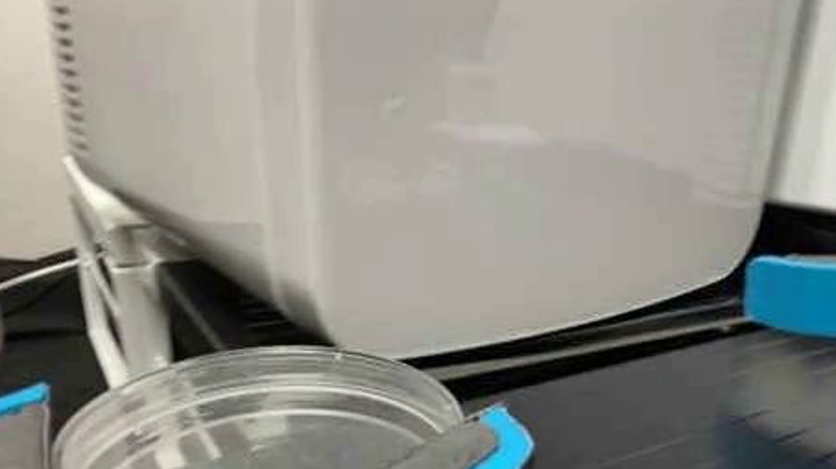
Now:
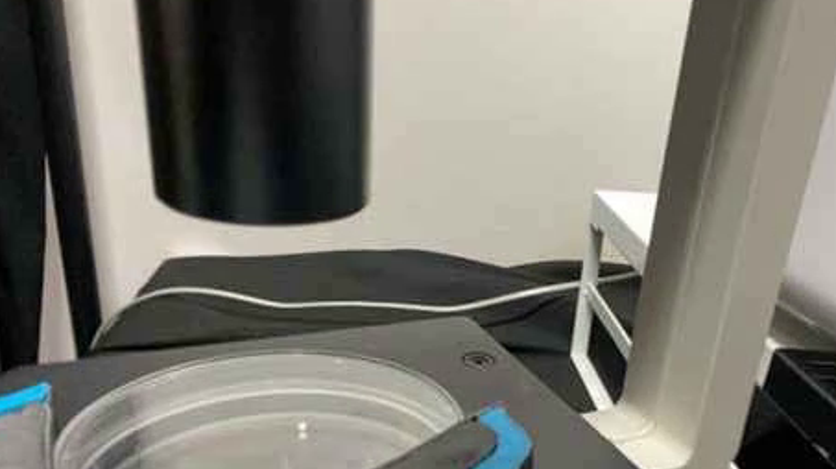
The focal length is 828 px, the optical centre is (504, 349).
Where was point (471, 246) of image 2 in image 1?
out of view
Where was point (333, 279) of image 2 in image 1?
out of view
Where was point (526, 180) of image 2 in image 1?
[19, 162]
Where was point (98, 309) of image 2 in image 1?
out of view
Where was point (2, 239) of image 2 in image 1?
out of view
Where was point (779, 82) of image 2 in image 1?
out of view
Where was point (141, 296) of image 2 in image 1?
out of view
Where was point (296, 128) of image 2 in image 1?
out of view
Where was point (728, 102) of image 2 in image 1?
out of view
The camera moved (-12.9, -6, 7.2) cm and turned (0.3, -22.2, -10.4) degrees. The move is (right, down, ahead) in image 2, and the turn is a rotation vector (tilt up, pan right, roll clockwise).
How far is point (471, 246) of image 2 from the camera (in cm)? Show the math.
In image 1: out of view, so can't triangulate
Depth by eye ≈ 99.2 cm
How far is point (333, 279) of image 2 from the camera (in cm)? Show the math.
In image 1: out of view, so can't triangulate
Depth by eye ≈ 91.2 cm
